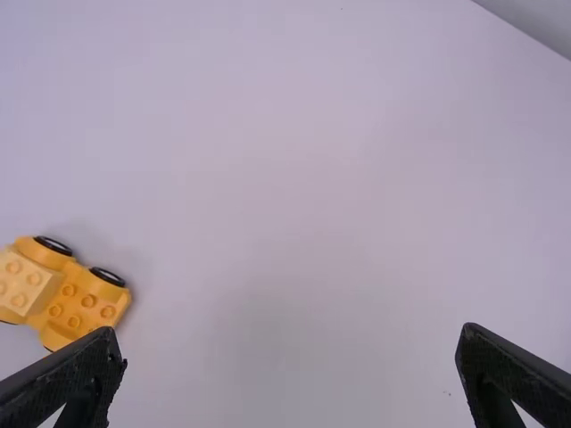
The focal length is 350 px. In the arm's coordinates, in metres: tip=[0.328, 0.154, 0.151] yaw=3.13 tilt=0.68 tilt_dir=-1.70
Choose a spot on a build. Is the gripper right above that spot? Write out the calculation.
Build: at (84, 306)
Spot straight below the gripper: (269, 314)
Offset right in the image: about -0.131 m
Offset up in the image: about 0.008 m
Image right, in the arm's axes = (cos(yaw), sin(yaw)) = (cos(3.13), sin(3.13)) = (-1.000, 0.012)
Image up, in the arm's axes = (-sin(yaw), cos(yaw)) = (-0.012, -1.000)
Move = offset right * image right + offset up * image up = -0.131 * (-1.000, 0.012) + 0.008 * (-0.012, -1.000) = (0.131, -0.010) m
Target = tip + move = (0.328, 0.154) + (0.131, -0.010) = (0.459, 0.144) m
Length of the move = sqrt(0.131^2 + (-0.010)^2) = 0.131 m
Lined up (within 0.02 m)? 0.131 >= 0.02, so no
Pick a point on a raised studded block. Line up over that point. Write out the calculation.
Raised studded block: at (20, 283)
Spot straight below the gripper: (269, 314)
Offset right in the image: about -0.166 m
Offset up in the image: about 0.024 m
Image right, in the arm's axes = (cos(yaw), sin(yaw)) = (cos(3.13), sin(3.13)) = (-1.000, 0.012)
Image up, in the arm's axes = (-sin(yaw), cos(yaw)) = (-0.012, -1.000)
Move = offset right * image right + offset up * image up = -0.166 * (-1.000, 0.012) + 0.024 * (-0.012, -1.000) = (0.166, -0.026) m
Target = tip + move = (0.328, 0.154) + (0.166, -0.026) = (0.494, 0.128) m
Length of the move = sqrt(0.166^2 + (-0.026)^2) = 0.168 m
Lined up to begin with (within 0.02 m)? 0.168 >= 0.02, so no
